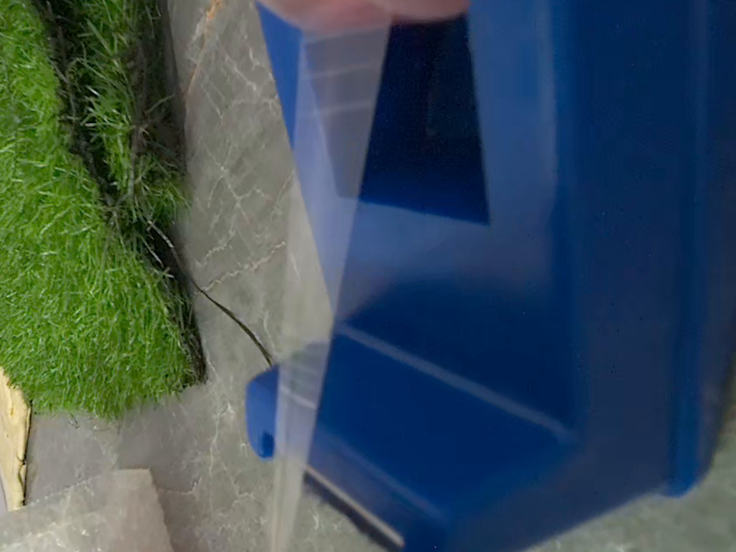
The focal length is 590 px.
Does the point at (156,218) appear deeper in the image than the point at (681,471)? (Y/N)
Y
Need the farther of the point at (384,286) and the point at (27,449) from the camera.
The point at (27,449)
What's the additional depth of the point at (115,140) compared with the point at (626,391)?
4.9 inches
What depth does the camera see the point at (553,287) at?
3.1 inches
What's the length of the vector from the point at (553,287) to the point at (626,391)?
0.9 inches
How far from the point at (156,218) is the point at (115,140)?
1.4 inches
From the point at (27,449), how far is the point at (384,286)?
23.7 inches
